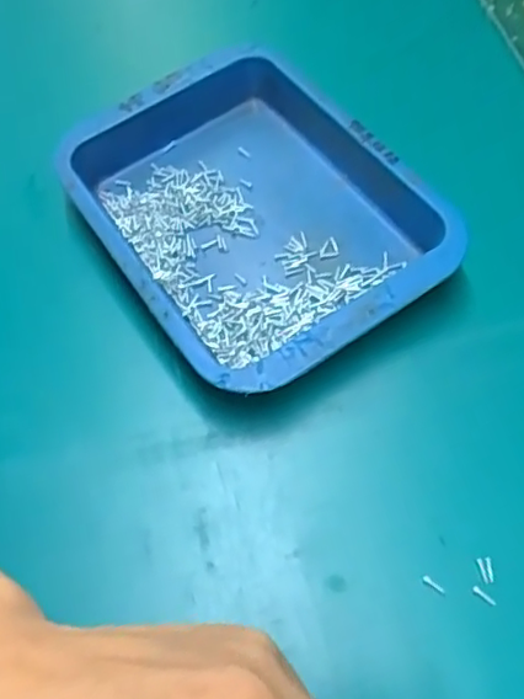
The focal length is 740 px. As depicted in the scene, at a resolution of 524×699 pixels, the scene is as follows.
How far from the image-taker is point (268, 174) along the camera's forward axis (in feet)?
1.090

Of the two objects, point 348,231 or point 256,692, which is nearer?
point 256,692

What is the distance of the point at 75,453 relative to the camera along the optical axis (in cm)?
27.9

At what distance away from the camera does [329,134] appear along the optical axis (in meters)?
0.335

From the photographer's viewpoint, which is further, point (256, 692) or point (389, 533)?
point (389, 533)

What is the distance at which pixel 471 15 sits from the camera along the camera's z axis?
0.375 metres

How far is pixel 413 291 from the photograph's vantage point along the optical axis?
0.274 meters

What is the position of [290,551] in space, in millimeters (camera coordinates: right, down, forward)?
(10, 69, 258)

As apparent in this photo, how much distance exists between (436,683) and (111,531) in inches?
4.57

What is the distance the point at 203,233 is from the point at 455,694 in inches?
7.65

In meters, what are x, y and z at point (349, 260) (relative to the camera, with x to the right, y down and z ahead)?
(0.036, -0.037, 0.304)

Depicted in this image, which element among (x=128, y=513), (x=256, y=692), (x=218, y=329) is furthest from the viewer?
(x=218, y=329)

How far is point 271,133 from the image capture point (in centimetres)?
34.2

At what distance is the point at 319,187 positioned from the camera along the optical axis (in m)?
0.322

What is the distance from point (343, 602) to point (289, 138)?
20.4cm

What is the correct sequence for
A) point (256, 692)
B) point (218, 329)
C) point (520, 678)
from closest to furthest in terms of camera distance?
point (256, 692)
point (520, 678)
point (218, 329)

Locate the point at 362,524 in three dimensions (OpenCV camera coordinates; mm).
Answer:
(35, 61, 262)

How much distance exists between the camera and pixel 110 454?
277 mm

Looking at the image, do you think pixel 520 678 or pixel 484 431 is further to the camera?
pixel 484 431

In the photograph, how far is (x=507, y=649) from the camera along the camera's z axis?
24.2cm

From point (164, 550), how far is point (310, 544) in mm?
50

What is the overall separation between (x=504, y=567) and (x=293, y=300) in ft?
0.400

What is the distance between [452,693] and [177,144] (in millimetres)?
250
